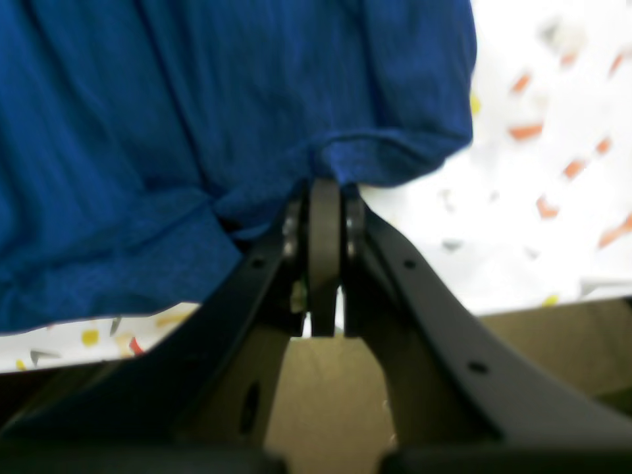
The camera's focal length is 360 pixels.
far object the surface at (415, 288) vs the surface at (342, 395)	The surface at (342, 395).
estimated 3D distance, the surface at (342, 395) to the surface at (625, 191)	47 inches.
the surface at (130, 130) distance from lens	6 inches.
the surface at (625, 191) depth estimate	6 inches.
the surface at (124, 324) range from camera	9 inches.
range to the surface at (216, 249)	6 inches.
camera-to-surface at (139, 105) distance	5 inches.
